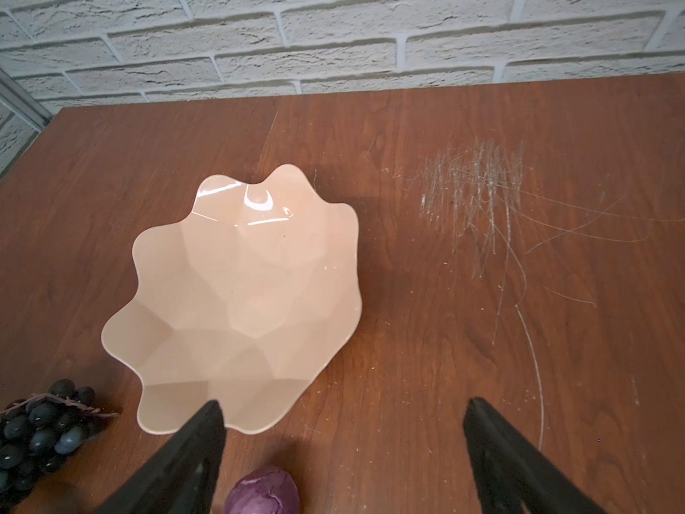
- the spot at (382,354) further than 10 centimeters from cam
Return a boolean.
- True
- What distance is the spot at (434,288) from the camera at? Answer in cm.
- 30.1 centimeters.
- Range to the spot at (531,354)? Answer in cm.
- 26.1 centimeters.
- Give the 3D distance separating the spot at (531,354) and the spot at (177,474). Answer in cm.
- 28.7 centimeters.
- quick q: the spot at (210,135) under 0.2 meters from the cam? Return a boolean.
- False
